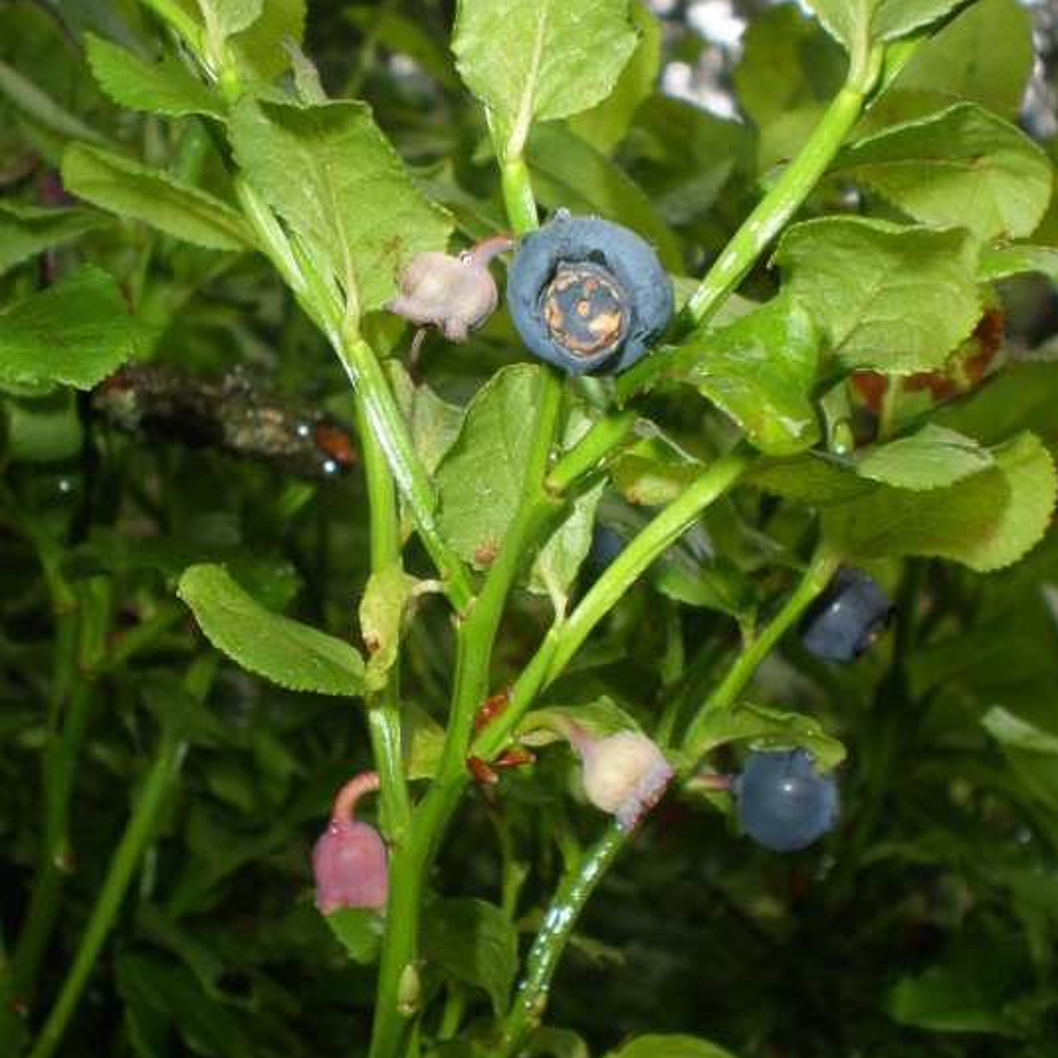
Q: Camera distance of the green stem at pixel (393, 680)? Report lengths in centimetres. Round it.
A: approx. 11cm
